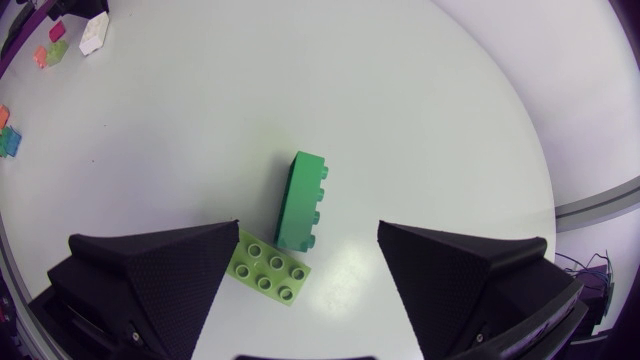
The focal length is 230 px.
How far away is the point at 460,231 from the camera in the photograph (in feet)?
0.666

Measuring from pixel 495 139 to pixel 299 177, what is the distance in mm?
327

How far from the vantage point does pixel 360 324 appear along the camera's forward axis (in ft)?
0.503

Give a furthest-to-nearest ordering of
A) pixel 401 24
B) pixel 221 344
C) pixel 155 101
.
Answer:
pixel 401 24 > pixel 155 101 > pixel 221 344

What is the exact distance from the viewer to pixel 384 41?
0.256 metres

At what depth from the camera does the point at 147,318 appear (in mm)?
41

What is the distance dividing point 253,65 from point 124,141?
138 mm

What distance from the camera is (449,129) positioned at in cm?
23.9

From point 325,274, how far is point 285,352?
74 mm

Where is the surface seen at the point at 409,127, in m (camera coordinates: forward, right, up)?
(0.220, 0.102, 0.043)

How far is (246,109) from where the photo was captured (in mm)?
181

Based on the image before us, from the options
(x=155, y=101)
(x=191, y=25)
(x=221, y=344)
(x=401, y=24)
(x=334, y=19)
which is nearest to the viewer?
(x=221, y=344)

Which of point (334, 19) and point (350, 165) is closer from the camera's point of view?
point (350, 165)

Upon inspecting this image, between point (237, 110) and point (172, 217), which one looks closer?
point (172, 217)

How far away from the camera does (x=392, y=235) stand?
0.330 feet

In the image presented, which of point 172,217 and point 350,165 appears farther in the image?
point 350,165

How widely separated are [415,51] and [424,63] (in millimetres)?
22

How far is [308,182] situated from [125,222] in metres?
0.148

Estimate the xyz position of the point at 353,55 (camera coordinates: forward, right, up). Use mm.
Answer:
(231, 47, 127)

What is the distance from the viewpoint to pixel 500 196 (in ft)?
0.786

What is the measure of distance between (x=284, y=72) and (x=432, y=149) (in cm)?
17.2

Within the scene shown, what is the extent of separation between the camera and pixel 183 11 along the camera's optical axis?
0.198 metres

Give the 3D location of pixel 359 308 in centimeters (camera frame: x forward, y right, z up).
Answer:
(15.7, 3.9, -11.4)
